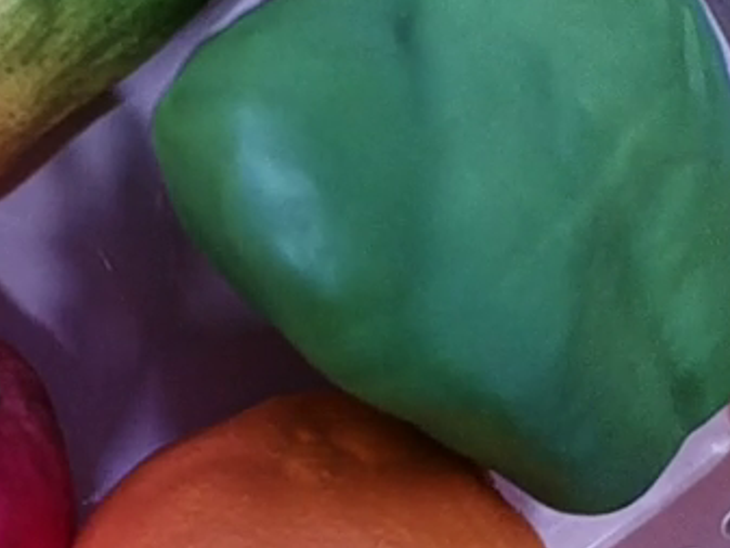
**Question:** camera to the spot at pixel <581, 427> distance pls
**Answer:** Roughly 8.5 cm from the viewpoint.

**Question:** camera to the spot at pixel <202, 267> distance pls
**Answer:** Roughly 13.1 cm from the viewpoint.

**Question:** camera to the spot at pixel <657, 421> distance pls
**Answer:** Roughly 9.3 cm from the viewpoint.

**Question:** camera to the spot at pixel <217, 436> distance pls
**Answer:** Roughly 9.1 cm from the viewpoint.

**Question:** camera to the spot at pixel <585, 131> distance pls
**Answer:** Roughly 7.1 cm from the viewpoint.

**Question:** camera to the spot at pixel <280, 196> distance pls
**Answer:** Roughly 6.6 cm from the viewpoint.

